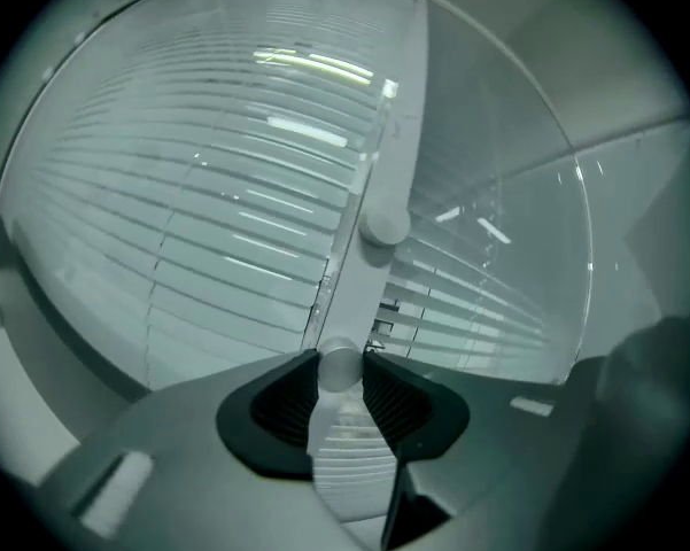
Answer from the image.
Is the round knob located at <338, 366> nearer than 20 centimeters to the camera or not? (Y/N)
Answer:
Y
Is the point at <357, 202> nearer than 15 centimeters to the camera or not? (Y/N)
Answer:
Y
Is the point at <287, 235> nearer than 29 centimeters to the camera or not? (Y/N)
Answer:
Y
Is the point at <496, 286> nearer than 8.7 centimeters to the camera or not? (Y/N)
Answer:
N
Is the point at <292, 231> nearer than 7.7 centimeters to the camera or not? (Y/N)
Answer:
N
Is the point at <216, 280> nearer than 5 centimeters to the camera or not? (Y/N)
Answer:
N
